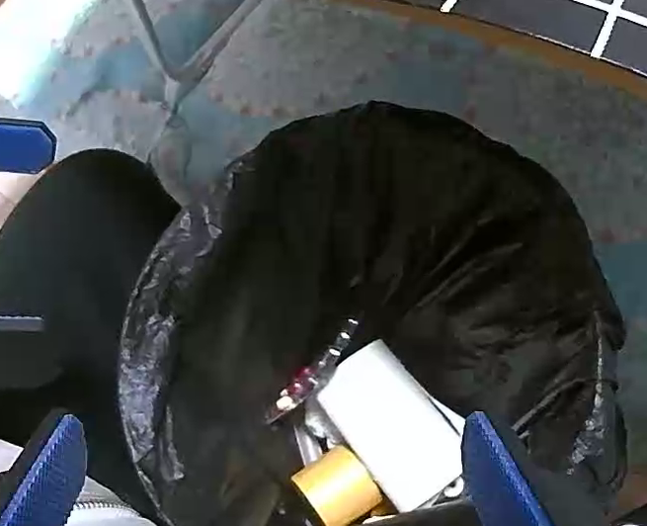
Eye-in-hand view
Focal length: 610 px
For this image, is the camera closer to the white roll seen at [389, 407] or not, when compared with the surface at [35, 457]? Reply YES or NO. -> NO
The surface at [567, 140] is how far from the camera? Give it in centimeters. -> Approx. 46 cm
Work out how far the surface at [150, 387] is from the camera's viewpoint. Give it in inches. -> Approx. 11 in
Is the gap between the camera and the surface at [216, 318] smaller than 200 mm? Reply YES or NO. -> NO
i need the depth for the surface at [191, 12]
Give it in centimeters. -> Approx. 59 cm
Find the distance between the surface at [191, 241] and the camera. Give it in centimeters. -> Approx. 28 cm
